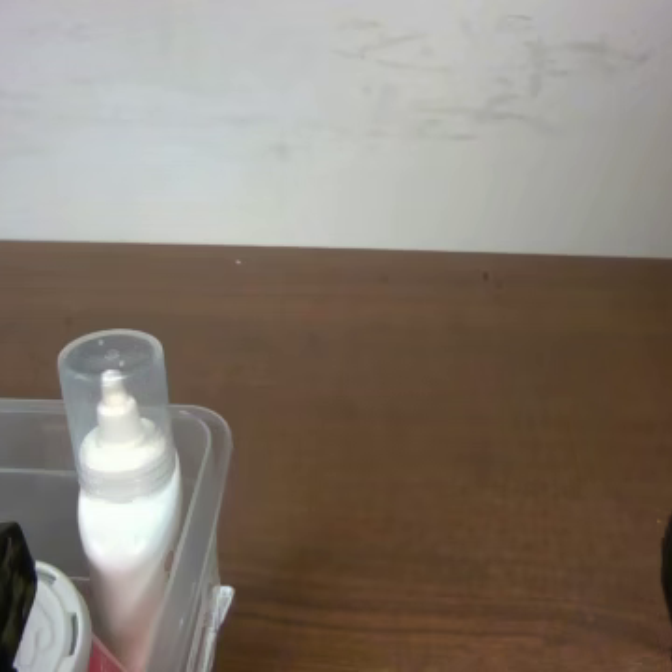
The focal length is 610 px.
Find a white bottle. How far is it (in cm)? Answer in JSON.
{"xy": [131, 495], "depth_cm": 18.5}
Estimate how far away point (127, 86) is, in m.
0.562
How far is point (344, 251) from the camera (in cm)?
62.4
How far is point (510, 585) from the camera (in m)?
0.281
